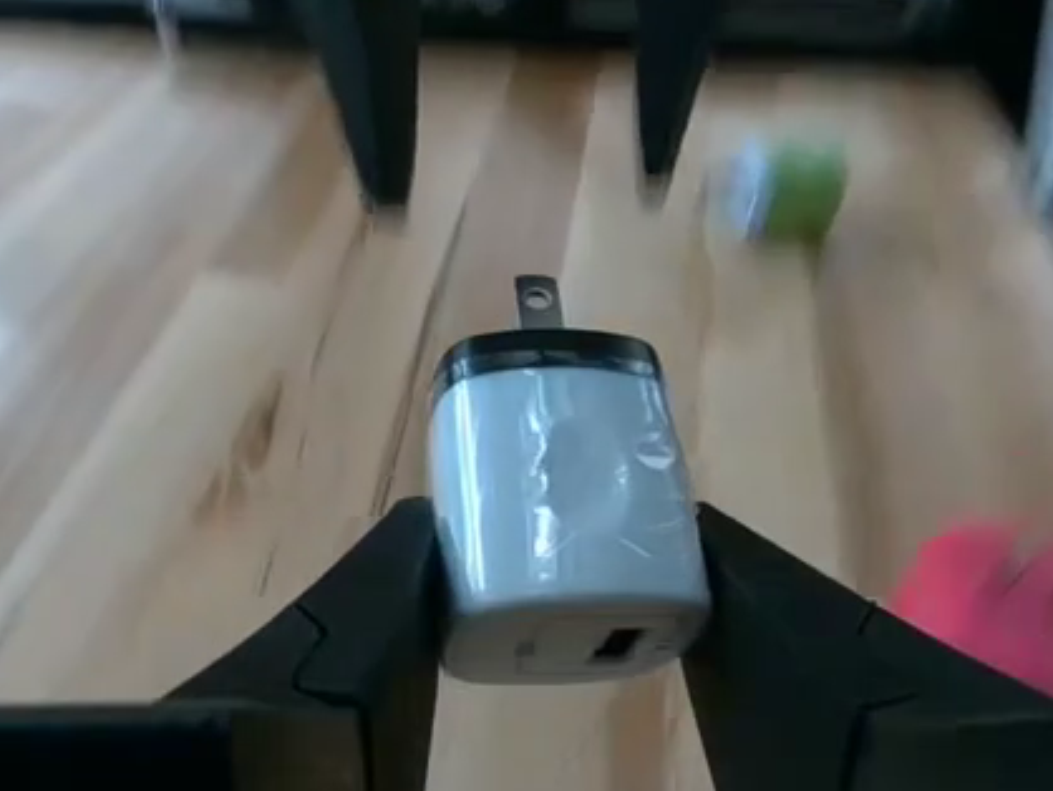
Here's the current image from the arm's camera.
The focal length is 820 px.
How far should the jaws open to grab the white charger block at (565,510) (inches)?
About 1.1 inches.
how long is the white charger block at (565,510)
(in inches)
I'd say 1.6 inches.
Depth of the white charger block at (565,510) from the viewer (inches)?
The depth is 3.3 inches.
